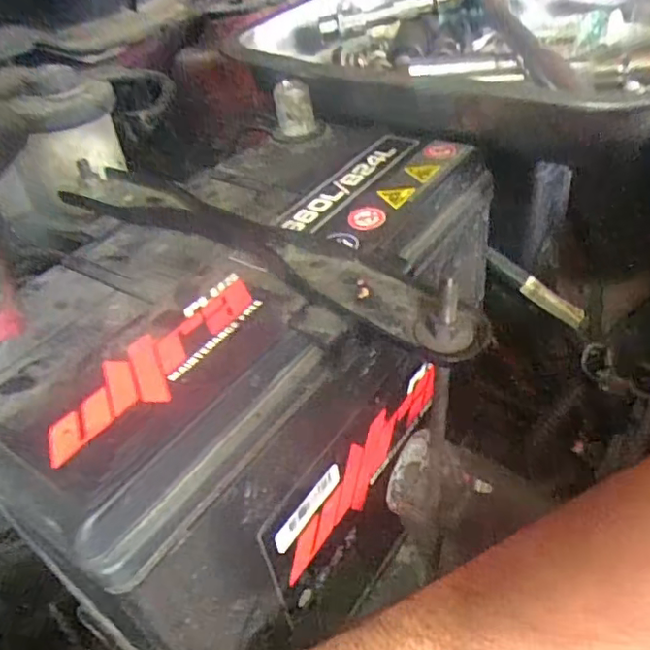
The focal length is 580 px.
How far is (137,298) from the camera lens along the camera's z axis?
20.5cm

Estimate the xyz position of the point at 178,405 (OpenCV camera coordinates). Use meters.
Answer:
(-0.042, 0.023, 0.164)

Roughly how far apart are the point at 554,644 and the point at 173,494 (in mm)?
116

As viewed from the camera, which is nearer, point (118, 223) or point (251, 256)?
point (251, 256)

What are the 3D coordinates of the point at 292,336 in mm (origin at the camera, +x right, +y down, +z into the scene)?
(-10, 3, 181)

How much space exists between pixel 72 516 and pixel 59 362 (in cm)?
5.9

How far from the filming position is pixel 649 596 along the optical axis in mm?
160

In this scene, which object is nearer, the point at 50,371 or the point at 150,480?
the point at 150,480

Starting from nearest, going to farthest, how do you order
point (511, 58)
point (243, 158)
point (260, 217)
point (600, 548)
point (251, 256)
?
point (600, 548), point (251, 256), point (260, 217), point (243, 158), point (511, 58)

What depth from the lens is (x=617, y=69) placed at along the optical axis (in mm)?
304

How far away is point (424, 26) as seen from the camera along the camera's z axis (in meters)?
0.367

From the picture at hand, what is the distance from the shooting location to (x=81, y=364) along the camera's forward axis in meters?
0.182

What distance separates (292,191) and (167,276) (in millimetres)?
74

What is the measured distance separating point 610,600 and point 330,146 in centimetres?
22.2

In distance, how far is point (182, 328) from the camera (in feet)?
0.619

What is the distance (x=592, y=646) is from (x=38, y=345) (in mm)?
190

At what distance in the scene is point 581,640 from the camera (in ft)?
0.533

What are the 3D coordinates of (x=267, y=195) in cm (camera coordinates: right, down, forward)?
(-2.5, -5.7, 25.4)

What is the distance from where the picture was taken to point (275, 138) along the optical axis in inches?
11.60

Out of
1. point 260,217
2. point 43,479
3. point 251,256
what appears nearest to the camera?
point 43,479

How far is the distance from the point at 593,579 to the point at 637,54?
26.9 cm

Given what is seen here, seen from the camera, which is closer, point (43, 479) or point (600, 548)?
point (43, 479)

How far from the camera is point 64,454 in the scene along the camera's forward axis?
15.4cm
